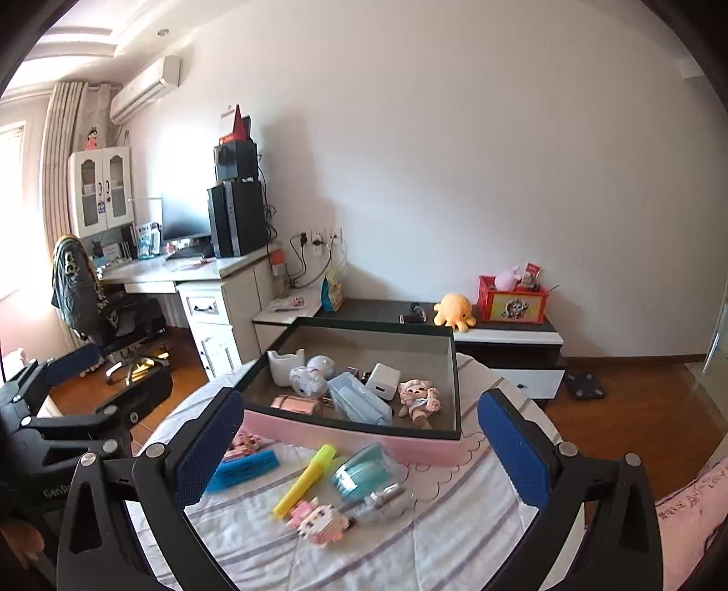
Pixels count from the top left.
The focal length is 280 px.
Please tell me the depth of pixel (267, 226) as seen from the camera. (in m)
1.51 m
Distance of pixel (134, 286) relative to pixel (434, 541) (m)?
1.74 m
Could you estimate how far pixel (134, 286) is from the camera (m)?
1.22 m
Can you tell me which is farther away, pixel (378, 241) or pixel (434, 541)?
pixel (378, 241)
